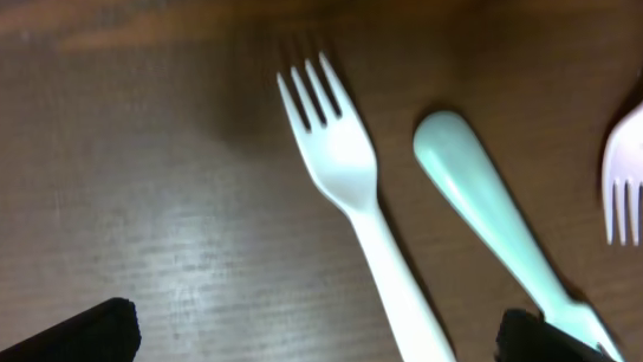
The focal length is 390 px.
A point one quarter of the way from the mint handle at x=495, y=230 toward the white fork at x=356, y=207 lies on which side of the mint handle at x=495, y=230, right or left?
=> left
If a person described the mint handle at x=495, y=230 as being to the left of the white fork at x=356, y=207 here, did they get it right?
=> no
